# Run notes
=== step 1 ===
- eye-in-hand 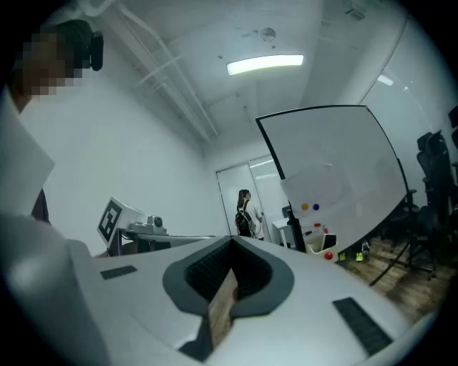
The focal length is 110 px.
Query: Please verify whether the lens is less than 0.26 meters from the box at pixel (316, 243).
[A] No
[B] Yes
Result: A
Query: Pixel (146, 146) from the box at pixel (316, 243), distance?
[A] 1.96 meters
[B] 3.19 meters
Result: A
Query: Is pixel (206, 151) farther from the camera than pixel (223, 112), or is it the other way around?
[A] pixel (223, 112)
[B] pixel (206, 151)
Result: B
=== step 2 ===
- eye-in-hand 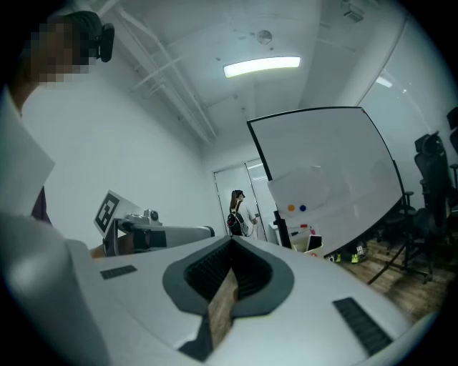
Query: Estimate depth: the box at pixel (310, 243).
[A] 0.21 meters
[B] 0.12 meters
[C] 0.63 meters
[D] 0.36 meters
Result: D
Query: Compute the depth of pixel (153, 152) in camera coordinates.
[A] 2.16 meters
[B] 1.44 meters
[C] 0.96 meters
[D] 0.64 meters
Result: B
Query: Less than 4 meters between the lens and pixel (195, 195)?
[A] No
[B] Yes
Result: B
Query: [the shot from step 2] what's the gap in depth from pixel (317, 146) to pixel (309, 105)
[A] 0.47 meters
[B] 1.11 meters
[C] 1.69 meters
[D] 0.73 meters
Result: C
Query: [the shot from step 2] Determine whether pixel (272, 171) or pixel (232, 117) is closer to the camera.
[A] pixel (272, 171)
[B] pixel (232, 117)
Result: A
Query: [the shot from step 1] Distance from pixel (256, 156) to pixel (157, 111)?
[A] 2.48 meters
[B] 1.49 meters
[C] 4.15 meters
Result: A
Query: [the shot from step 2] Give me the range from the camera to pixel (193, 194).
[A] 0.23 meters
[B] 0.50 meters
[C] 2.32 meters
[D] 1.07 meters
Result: C
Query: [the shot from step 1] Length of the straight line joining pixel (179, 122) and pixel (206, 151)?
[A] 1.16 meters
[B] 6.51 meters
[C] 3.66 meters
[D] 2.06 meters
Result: A
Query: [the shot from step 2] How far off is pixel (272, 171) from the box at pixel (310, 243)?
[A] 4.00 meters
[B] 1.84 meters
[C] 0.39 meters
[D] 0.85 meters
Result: C
